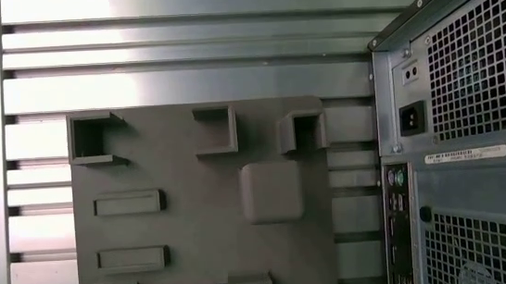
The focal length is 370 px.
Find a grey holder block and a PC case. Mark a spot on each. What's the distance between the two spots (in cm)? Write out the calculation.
Grey holder block: pixel (86, 127), depth ≈ 28.9 cm
PC case: pixel (447, 72), depth ≈ 23.8 cm
Gap across the image ≈ 25.6 cm
Depth gap = 28.9 - 23.8 = 5.1 cm
Total distance = √(gap across the image² + depth gap²) = √(25.6² + 5.1²) = 26.1 cm
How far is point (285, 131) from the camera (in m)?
0.287
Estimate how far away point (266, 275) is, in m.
0.303
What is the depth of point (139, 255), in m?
0.298
